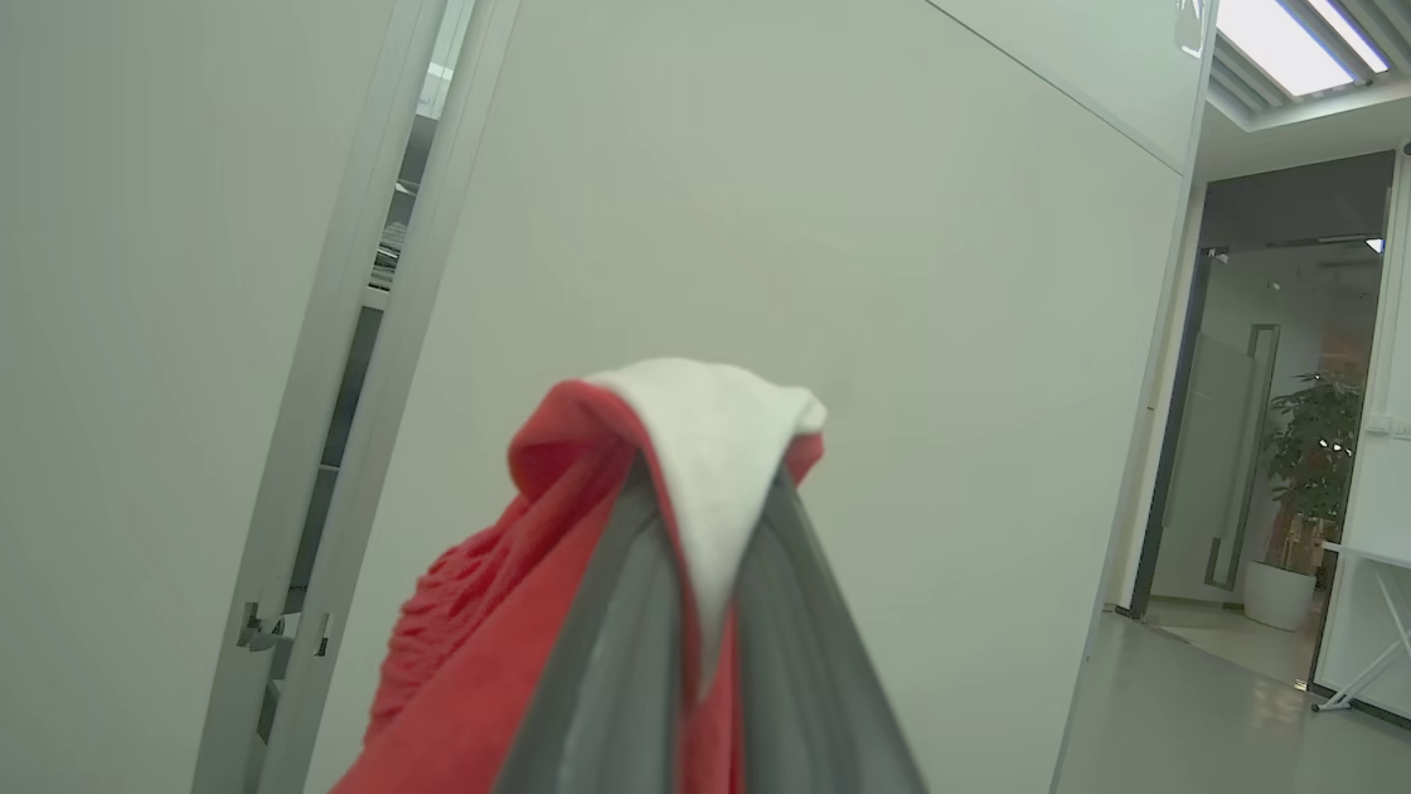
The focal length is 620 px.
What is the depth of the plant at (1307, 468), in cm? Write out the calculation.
Real span ≈ 119.1 cm
Opposite edges: (1295, 571), (1320, 373)
Apparent span = √((1320 − 1295)² + (571 − 373)²) = 200 px
Distance from the camera = focal length × real span ÷ apparent span = 620 × 119.1 ÷ 200 = 369.2 cm
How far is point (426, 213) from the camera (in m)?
0.502
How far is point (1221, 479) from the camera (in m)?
3.561
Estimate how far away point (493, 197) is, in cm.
52.0
